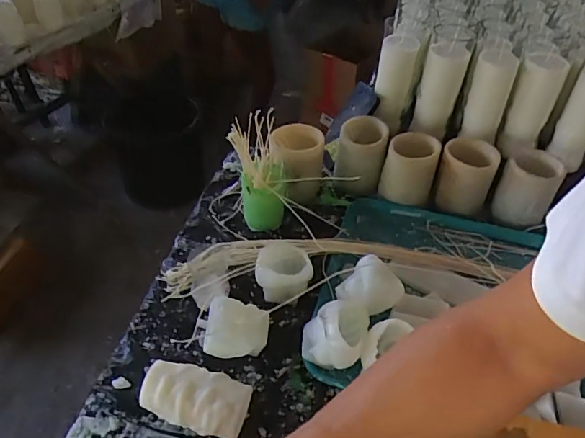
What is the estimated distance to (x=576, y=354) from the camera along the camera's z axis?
32.3cm

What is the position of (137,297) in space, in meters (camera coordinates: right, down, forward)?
(-0.677, 0.344, 2.058)

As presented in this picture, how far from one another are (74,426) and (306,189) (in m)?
0.486

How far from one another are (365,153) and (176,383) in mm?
470

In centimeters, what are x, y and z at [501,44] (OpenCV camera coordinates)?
(34.5, -28.9, 78.0)

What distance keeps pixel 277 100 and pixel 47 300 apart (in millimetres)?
1644

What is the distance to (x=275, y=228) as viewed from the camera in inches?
31.29

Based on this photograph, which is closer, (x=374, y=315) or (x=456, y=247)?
(x=374, y=315)

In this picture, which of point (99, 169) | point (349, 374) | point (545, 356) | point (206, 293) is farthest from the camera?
point (99, 169)

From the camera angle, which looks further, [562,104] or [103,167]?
[103,167]

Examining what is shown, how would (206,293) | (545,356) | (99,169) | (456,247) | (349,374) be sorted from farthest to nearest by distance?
(99,169), (456,247), (206,293), (349,374), (545,356)

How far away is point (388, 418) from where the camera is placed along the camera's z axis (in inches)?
15.11

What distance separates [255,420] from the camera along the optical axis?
0.582 metres

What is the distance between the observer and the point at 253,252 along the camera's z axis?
709 millimetres

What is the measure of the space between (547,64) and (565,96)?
0.209ft

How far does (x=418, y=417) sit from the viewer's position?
1.227 feet

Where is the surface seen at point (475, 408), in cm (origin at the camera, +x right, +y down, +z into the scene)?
(13.9, 14.5, 36.0)

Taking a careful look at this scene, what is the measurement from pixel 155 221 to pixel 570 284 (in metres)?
2.060

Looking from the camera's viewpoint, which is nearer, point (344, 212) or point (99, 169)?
point (344, 212)

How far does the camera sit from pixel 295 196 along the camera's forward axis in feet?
2.700

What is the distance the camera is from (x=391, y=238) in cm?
78.4

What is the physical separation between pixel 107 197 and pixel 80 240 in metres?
0.214

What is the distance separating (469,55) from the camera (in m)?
0.768
